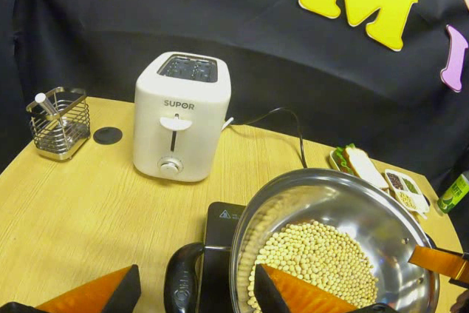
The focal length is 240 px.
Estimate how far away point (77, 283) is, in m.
0.19
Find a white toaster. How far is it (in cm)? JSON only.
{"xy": [183, 83], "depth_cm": 26.3}
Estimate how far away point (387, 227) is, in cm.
22.3
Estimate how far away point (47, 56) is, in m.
0.43
